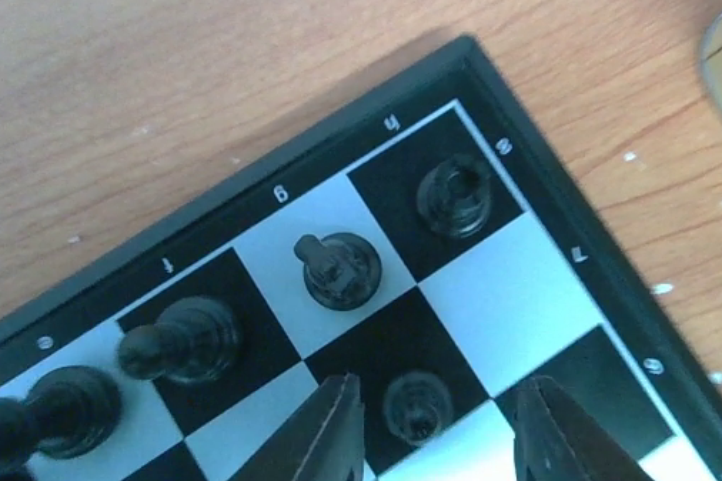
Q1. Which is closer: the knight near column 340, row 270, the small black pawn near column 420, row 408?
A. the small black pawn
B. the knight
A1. B

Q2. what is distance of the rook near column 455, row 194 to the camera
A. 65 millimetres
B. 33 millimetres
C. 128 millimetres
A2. C

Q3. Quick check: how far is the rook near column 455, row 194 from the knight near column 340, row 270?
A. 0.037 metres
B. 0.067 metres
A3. A

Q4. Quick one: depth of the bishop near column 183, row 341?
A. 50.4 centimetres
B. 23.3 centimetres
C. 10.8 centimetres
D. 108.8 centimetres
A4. C

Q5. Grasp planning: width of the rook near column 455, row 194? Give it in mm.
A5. 18 millimetres.

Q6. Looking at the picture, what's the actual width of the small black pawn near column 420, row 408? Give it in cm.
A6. 1.6 centimetres.

